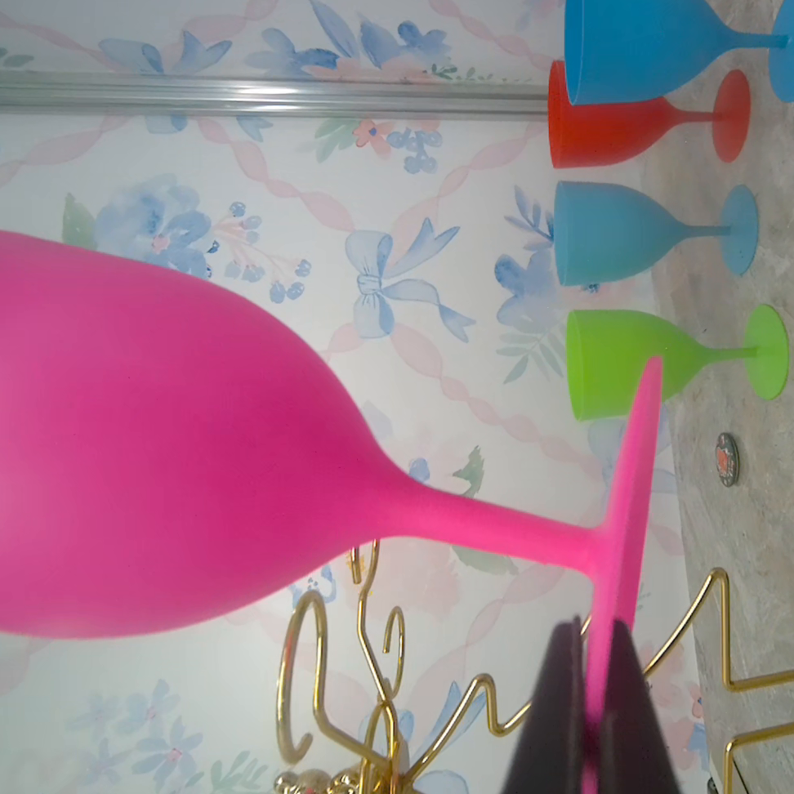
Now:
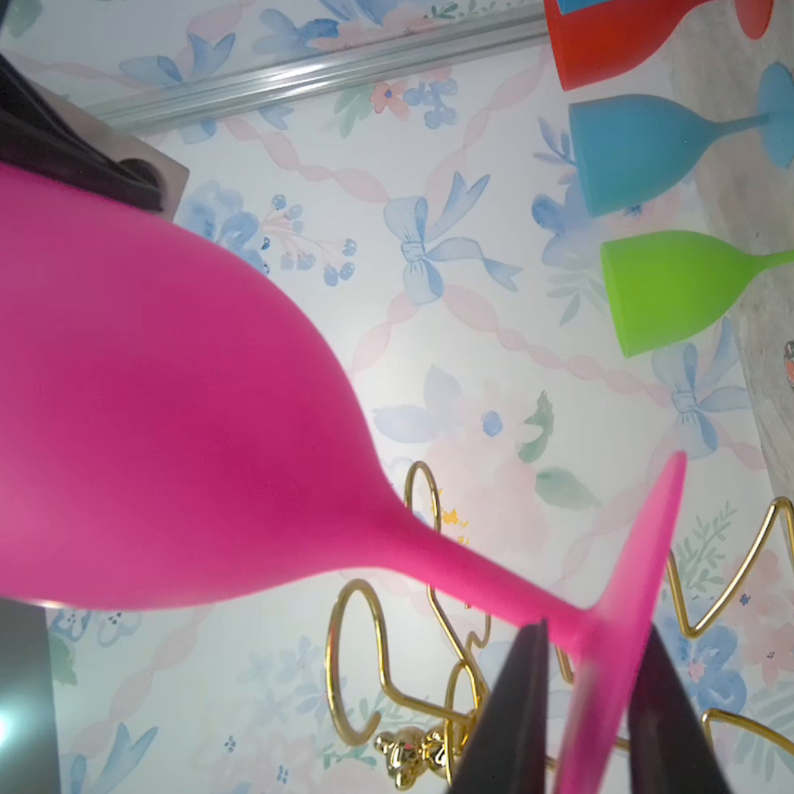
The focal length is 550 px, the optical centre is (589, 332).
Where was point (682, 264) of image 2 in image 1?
[643, 342]
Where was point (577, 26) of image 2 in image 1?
[578, 117]
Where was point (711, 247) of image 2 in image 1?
[671, 333]
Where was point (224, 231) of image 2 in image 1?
[170, 226]
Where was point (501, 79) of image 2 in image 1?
[485, 142]
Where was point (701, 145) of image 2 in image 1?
[671, 242]
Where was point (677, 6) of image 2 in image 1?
[665, 120]
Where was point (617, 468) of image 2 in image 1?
hidden
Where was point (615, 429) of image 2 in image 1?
[542, 495]
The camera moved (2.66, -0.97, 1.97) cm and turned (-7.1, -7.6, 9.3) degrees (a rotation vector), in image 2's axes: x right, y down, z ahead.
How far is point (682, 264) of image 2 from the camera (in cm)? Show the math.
Same point in image 1: (643, 342)
Lens distortion: small
Corrected for the turn = (643, 342) rotated by (7.1, 7.6, -9.3) degrees = (714, 258)
Disparity in x = 714 - 682 = 32 px
Pixels from centre = 714 - 589 = 125 px
Depth = (focal length * move right - pixels from centre * move ahead) / disparity = (550 * 2.66 - 125 * 1.97) / 32 = (1463 - 246.25) / 32 = 1216.75 / 32 = 38.0 cm
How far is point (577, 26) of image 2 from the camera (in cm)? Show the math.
Same point in image 1: (578, 117)
Lens distortion: small, but non-square pixels can throw off triangulation
Depth by eye ~ 40.2 cm
